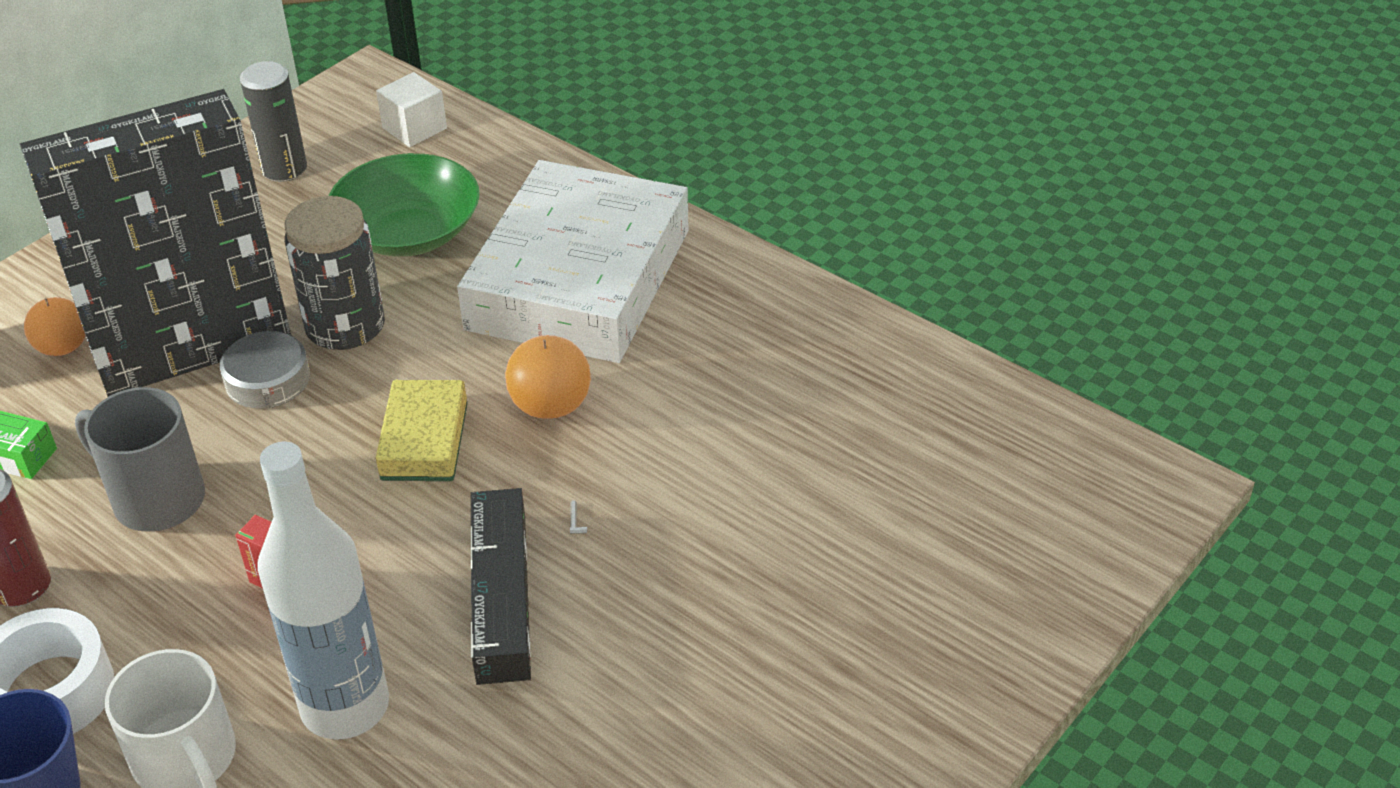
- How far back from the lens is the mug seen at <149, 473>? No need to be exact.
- 1.6 metres.
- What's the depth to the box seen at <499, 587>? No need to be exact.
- 1.5 metres.
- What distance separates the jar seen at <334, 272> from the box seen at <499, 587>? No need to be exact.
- 0.4 metres.
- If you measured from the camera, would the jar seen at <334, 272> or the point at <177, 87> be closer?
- The jar seen at <334, 272>.
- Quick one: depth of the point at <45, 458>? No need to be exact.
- 1.7 metres.
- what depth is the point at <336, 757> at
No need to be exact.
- 1.5 metres.
